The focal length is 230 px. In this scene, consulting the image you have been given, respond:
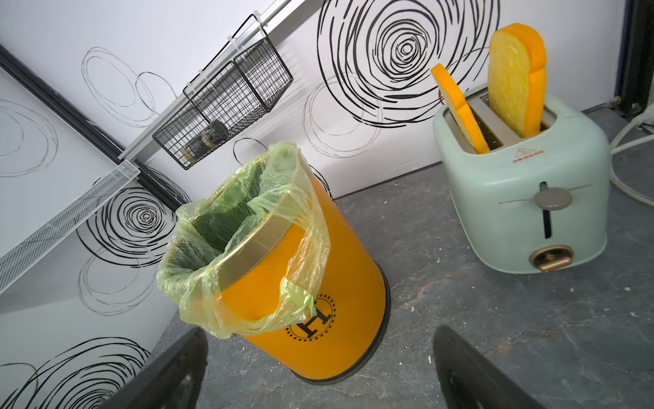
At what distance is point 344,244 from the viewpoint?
1.013 ft

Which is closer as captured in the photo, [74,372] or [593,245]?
[593,245]

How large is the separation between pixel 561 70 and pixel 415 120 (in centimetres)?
25.1

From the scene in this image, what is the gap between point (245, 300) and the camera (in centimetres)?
23.0

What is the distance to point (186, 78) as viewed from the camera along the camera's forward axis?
575mm

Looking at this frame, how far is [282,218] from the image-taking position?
0.226 m

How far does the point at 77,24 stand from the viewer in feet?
1.744

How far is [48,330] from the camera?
1.849 feet

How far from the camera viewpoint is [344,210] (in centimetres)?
63.1

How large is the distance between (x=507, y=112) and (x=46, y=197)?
3.437ft

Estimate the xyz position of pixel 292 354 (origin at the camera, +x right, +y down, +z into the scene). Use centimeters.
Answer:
(-4.5, 18.4, 30.5)

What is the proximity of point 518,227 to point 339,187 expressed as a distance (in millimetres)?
487

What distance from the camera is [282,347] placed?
0.960 ft

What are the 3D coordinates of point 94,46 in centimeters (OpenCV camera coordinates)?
(-57.7, -36.5, 56.1)

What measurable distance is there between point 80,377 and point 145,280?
251 mm

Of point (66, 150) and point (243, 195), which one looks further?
point (66, 150)

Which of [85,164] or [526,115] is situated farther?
[85,164]
